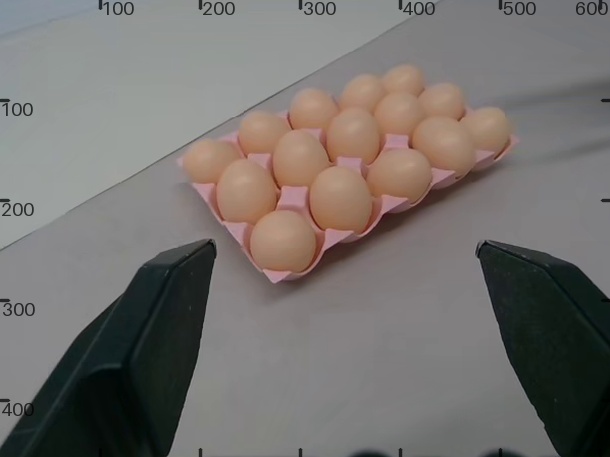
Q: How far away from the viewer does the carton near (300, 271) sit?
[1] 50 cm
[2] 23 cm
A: [2]
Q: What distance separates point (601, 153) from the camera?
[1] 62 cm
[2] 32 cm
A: [2]
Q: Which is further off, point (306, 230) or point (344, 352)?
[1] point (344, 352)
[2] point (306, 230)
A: [2]
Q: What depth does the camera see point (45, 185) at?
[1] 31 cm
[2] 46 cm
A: [1]
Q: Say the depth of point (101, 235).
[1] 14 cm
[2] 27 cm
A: [2]
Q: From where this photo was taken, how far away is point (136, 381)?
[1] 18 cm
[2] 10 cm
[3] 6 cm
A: [3]
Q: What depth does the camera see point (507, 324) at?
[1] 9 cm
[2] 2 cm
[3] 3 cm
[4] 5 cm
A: [1]
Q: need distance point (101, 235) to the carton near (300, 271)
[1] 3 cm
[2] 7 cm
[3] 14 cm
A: [3]
